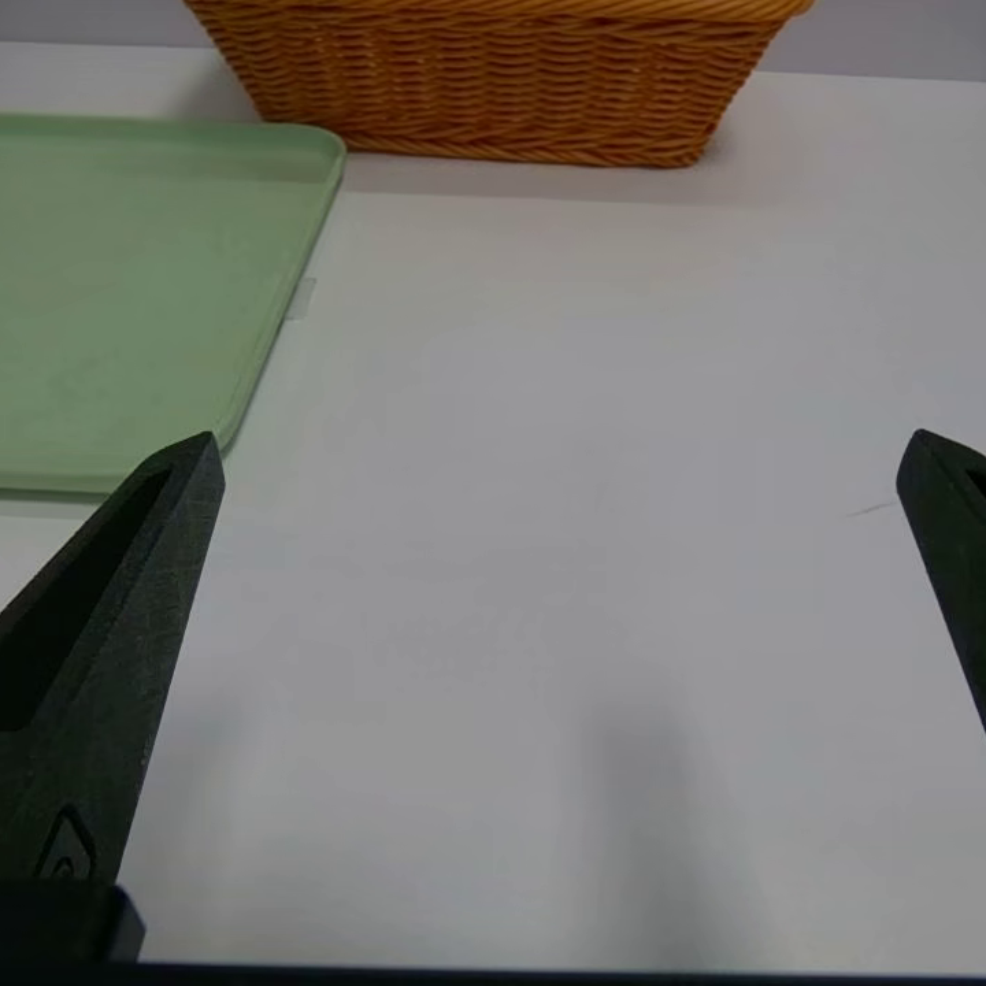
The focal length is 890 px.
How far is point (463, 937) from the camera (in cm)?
17.6
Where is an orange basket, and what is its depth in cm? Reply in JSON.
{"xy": [507, 80], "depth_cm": 40.9}
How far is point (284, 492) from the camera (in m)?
0.270
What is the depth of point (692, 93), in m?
0.407
